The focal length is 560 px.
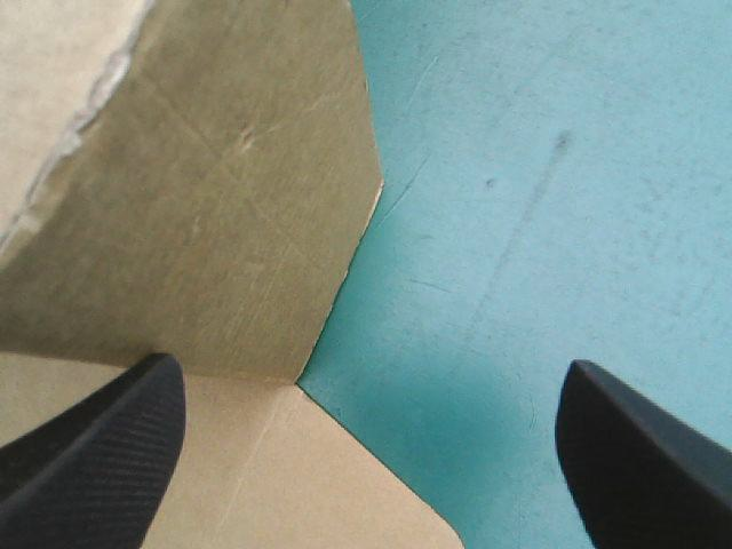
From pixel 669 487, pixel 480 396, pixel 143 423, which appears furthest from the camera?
pixel 480 396

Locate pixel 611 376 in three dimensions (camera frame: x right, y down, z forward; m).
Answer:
(0.047, 0.025, 0.109)

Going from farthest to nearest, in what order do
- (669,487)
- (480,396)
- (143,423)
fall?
1. (480,396)
2. (143,423)
3. (669,487)

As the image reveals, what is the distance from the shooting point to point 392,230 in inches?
10.21

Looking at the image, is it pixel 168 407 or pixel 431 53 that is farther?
pixel 431 53

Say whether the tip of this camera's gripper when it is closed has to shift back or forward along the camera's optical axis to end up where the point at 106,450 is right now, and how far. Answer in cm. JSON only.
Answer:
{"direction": "back", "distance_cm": 3.2}

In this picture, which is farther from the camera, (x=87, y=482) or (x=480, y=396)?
(x=480, y=396)

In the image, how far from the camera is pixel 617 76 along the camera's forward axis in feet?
0.87

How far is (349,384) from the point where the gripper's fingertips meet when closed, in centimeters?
12.7

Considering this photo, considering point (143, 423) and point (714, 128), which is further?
point (714, 128)

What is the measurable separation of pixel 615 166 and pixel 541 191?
0.114 feet

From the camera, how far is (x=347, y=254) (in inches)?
9.37

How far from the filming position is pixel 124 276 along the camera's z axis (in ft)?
0.32

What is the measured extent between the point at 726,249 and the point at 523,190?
0.289 ft

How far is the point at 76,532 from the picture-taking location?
8.1 centimetres

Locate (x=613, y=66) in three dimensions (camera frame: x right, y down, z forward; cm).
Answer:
(11.6, -8.5, 26.6)

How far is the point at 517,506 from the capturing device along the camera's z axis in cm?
23.0

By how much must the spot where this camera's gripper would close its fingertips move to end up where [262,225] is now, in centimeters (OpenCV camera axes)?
(-2.6, -3.8, 1.6)

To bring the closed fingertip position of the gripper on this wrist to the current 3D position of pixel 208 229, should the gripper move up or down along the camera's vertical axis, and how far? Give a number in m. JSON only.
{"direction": "up", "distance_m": 0.036}

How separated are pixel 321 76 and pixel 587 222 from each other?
165mm

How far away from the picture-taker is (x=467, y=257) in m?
0.25

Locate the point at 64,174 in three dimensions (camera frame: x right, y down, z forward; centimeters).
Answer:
(-4.0, -1.0, 7.5)

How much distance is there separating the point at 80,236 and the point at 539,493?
0.692 feet

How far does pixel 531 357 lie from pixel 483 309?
0.092 ft

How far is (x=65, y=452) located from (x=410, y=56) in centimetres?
24.1

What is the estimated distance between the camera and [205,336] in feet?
0.45

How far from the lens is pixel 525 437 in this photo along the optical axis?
23.5cm
